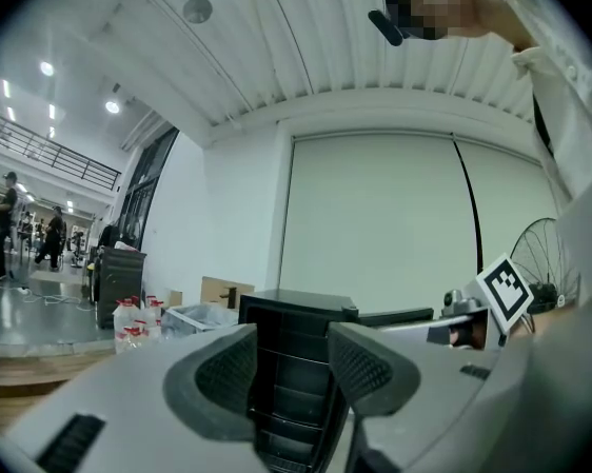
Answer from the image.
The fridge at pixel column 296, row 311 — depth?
approx. 0.443m
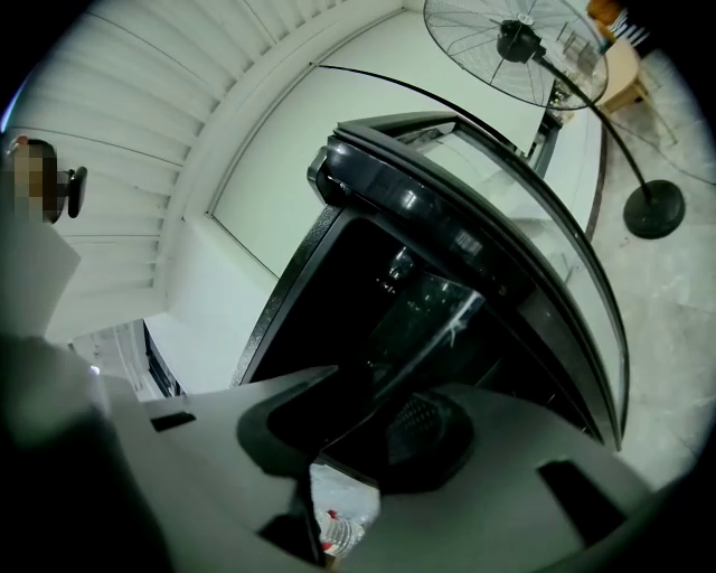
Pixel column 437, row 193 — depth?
approx. 0.093m
